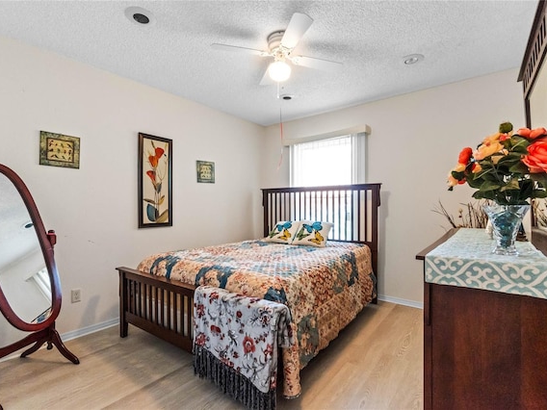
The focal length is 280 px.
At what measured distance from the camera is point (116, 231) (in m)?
2.71

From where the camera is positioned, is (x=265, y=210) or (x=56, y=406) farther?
(x=265, y=210)

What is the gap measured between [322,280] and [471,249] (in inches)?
44.3

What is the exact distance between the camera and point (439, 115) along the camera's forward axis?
2.98m

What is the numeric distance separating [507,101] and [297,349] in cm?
296

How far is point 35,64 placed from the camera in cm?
222

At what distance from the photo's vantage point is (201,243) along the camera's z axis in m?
3.50

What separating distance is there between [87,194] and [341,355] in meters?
2.57

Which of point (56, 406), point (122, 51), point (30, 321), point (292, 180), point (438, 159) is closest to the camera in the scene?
point (56, 406)

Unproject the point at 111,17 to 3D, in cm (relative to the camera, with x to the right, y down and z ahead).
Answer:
(-111, -128, 188)

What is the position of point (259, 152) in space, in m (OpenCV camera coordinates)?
(-0.23, -0.84, 4.42)

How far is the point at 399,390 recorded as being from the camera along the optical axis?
66.6 inches

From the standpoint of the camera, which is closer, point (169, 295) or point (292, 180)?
point (169, 295)

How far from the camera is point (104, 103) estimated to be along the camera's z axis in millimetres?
2630

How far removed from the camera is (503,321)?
2.67 feet

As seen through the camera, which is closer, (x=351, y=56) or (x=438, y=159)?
(x=351, y=56)

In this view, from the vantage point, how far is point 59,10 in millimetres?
1815

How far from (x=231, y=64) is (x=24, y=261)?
2.26 m

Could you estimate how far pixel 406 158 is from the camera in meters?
3.16

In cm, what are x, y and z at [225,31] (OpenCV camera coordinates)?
(-35, -127, 202)

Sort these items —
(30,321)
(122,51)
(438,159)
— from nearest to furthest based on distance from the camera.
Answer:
(30,321) → (122,51) → (438,159)

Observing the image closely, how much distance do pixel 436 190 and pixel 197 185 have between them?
2.74 meters

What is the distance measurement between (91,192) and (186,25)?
5.49ft
